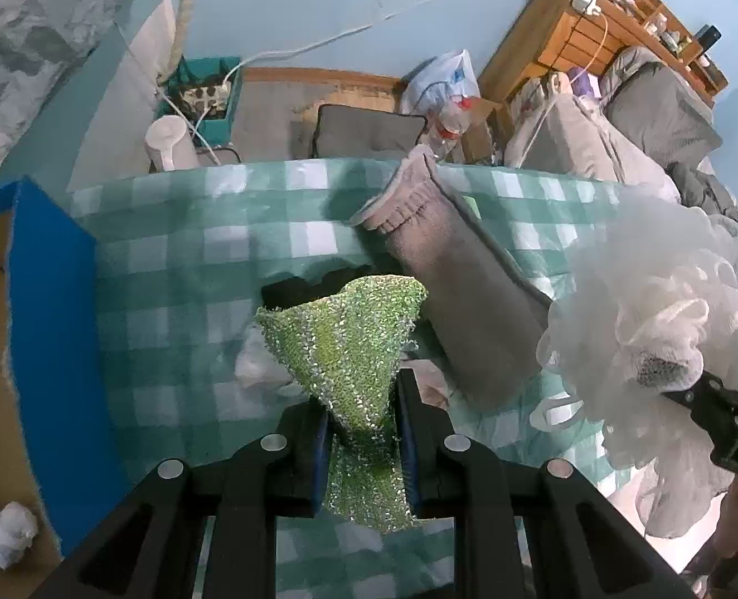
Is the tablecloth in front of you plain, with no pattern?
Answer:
No, it's checked.
Tell me the distance between the camera and the checked tablecloth at (169, 304). Measure in millimetres.
Answer:
224
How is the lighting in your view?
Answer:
Somewhat dim and uneven
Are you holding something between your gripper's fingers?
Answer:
Yes, a sparkly green cloth is pinched between them.
I'm trying to figure out if the green sparkly cloth at (347, 337) or the spot at pixel (578, 111) is closer to the camera. Which?
Answer:
green sparkly cloth at (347, 337)
